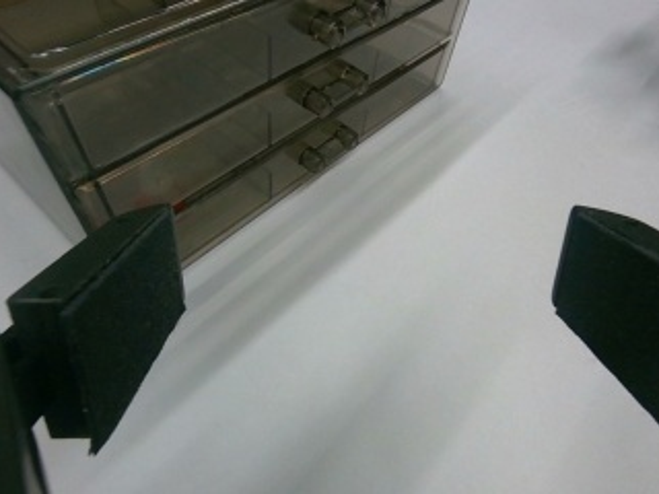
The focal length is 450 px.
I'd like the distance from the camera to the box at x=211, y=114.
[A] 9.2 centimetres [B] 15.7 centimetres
B

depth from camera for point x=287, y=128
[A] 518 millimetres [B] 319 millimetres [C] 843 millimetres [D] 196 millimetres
D

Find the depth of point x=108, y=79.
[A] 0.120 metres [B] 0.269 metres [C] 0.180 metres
A

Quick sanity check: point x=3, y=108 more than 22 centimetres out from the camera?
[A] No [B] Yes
A

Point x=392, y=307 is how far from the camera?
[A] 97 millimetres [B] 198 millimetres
B

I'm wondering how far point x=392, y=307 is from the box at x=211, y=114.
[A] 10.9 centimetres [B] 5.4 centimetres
A

